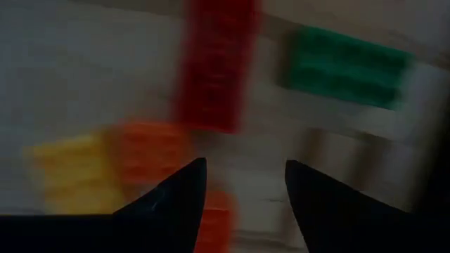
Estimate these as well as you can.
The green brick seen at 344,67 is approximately 3.2 centimetres in width.
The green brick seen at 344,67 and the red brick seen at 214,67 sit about 6.8 centimetres from each other.
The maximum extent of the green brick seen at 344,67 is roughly 6.5 centimetres.
